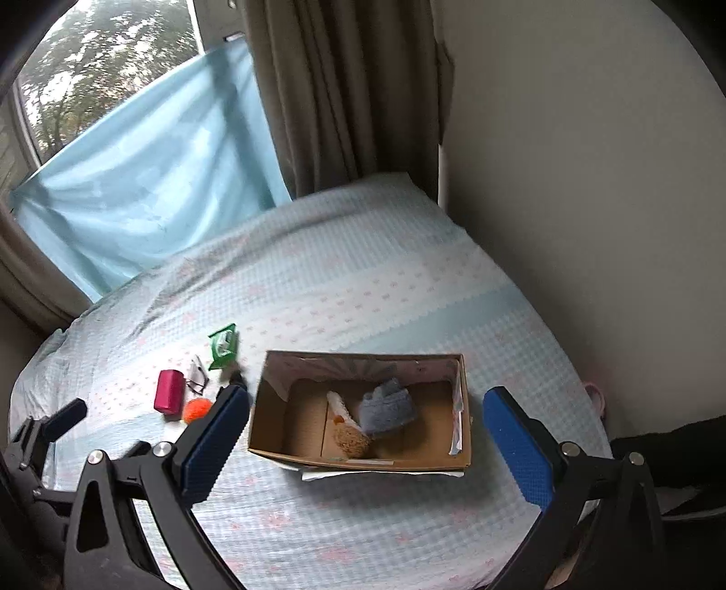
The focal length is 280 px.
Q1. Report the depth value at the point at 338,298.
[A] 60.5 centimetres
[B] 121.1 centimetres
A1. A

Q2. Find the real distance, not the image one, between the point at 342,369 and the point at 537,225.
[A] 27.4 centimetres
[B] 55.6 centimetres
A2. B

Q3. what depth is the point at 342,392 at
[A] 161.9 centimetres
[B] 299.1 centimetres
[C] 47.5 centimetres
[D] 87.7 centimetres
A3. C

Q4. What is the range offset of the point at 353,235 behind the point at 342,369?
[A] 26.2 centimetres
[B] 16.9 centimetres
A4. A

Q5. What's the camera's distance to the point at 537,225?
[A] 55.5 centimetres
[B] 29.9 centimetres
A5. A

